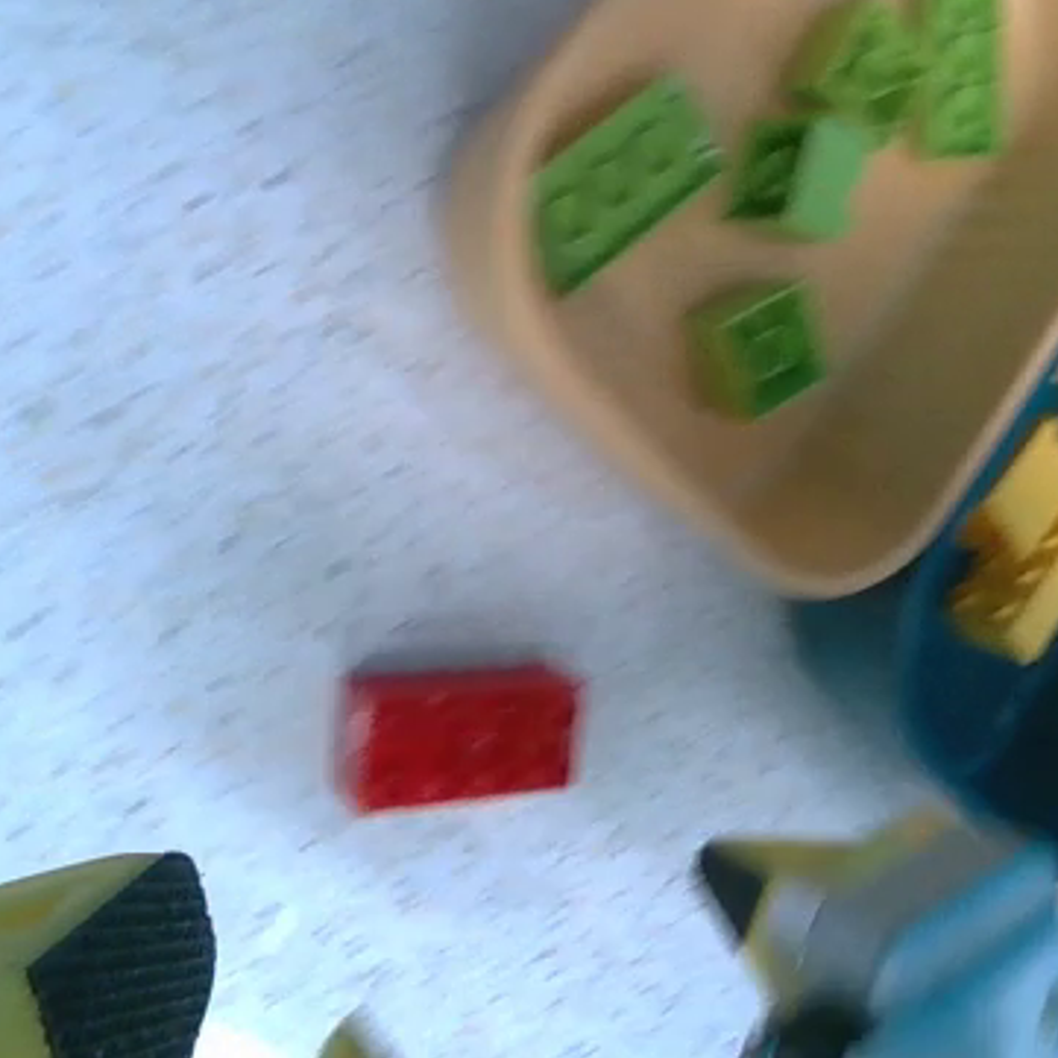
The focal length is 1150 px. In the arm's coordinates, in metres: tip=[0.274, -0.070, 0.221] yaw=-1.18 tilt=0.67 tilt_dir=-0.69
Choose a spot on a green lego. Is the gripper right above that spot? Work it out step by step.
Green lego: pixel (798, 171)
Where the gripper would land: (138, 515)
Error right in the image ≈ 0.167 m
Error up in the image ≈ 0.084 m
Image right, in the arm's axes = (cos(yaw), sin(yaw)) = (cos(-1.18), sin(-1.18)) = (0.381, -0.925)
Image up, in the arm's axes = (-sin(yaw), cos(yaw)) = (0.925, 0.381)
Move = error right · image right + error up · image up = 0.167 · (0.381, -0.925) + 0.084 · (0.925, 0.381) = (0.141, -0.122) m
New position = tip + move = (0.274, -0.070) + (0.141, -0.122) = (0.415, -0.192) m
Distance to move = √(0.141² + (-0.122)²) = 0.186 m
Lined up (within 0.02 m)? 0.186 ≥ 0.02, so no
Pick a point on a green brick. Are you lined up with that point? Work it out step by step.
Green brick: pixel (649, 156)
Where the gripper would land: (138, 515)
Error right in the image ≈ 0.134 m
Error up in the image ≈ 0.087 m
Image right, in the arm's axes = (cos(yaw), sin(yaw)) = (cos(-1.18), sin(-1.18)) = (0.381, -0.925)
Image up, in the arm's axes = (-sin(yaw), cos(yaw)) = (0.925, 0.381)
Move = error right · image right + error up · image up = 0.134 · (0.381, -0.925) + 0.087 · (0.925, 0.381) = (0.132, -0.091) m
New position = tip + move = (0.274, -0.070) + (0.132, -0.091) = (0.406, -0.161) m
Distance to move = √(0.132² + (-0.091)²) = 0.160 m
Lined up (within 0.02 m)? 0.160 ≥ 0.02, so no
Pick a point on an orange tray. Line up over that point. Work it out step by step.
Orange tray: pixel (968, 268)
Where the gripper would land: (138, 515)
Error right in the image ≈ 0.250 m
Error up in the image ≈ 0.059 m
Image right, in the arm's axes = (cos(yaw), sin(yaw)) = (cos(-1.18), sin(-1.18)) = (0.381, -0.925)
Image up, in the arm's axes = (-sin(yaw), cos(yaw)) = (0.925, 0.381)
Move = error right · image right + error up · image up = 0.250 · (0.381, -0.925) + 0.059 · (0.925, 0.381) = (0.150, -0.209) m
New position = tip + move = (0.274, -0.070) + (0.150, -0.209) = (0.424, -0.279) m
Distance to move = √(0.150² + (-0.209)²) = 0.257 m
Lined up before moving (within 0.02 m)? 0.257 ≥ 0.02, so no
